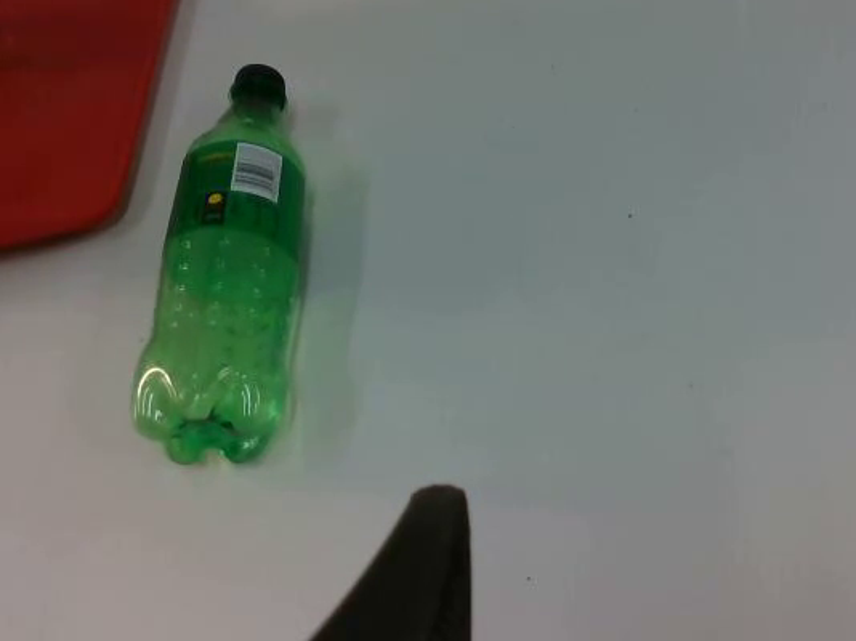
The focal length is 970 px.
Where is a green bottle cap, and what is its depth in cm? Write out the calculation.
Position in the image: (262, 80)
Edge pixels: (235, 80), (284, 88)
Size in pixels = √((284 - 235)² + (88 - 80)²) = 50 px
Physical size ≈ 2.7 cm
Distance from the camera = focal length · physical size / size in pixels = 970 · 2.7 / 50 = 52.4 cm
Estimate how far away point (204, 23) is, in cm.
66.1
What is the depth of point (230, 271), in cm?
44.6
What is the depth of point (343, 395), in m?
0.466
